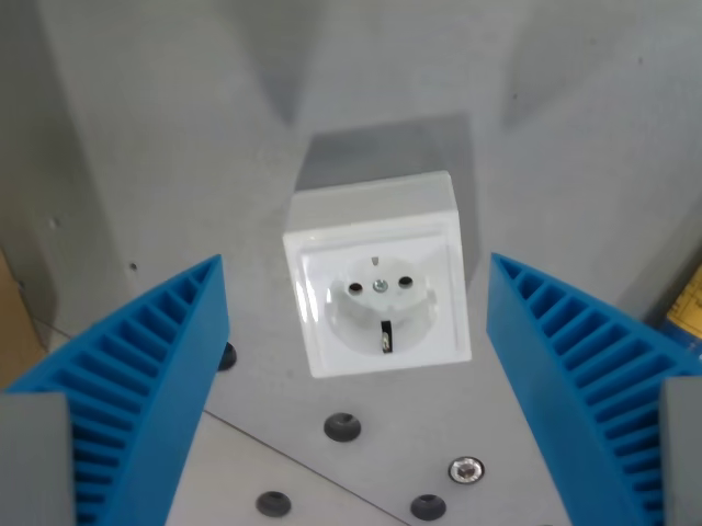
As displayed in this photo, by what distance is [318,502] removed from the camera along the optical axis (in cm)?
34.8

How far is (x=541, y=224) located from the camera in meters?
0.275

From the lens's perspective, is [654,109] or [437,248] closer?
[437,248]

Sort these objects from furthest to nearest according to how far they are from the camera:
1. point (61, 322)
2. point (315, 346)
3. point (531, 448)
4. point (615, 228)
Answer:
point (531, 448) > point (61, 322) > point (615, 228) > point (315, 346)

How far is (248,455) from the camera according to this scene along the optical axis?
1.101ft

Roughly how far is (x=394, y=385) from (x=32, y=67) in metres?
0.202

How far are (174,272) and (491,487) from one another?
0.629 feet

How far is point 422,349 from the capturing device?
0.811ft

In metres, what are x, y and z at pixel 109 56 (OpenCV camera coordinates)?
(-0.092, -0.080, 0.251)

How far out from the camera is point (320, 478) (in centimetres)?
34.1

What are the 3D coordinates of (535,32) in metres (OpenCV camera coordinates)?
(0.066, -0.086, 0.243)

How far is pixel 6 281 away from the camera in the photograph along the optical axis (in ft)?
0.934

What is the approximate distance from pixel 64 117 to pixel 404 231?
14.3 cm

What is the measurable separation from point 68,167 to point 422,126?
14.3 cm

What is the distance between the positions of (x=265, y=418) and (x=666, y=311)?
190 mm

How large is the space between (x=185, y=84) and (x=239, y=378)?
13.6cm

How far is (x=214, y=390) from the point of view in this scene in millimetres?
317

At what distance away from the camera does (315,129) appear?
10.25 inches

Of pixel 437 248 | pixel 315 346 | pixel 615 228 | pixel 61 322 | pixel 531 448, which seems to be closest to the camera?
pixel 437 248

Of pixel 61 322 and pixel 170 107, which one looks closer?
pixel 170 107

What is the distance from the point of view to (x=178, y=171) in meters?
0.270

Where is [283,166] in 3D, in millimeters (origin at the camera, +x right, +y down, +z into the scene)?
(-29, -42, 267)

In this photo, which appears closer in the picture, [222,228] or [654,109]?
[654,109]
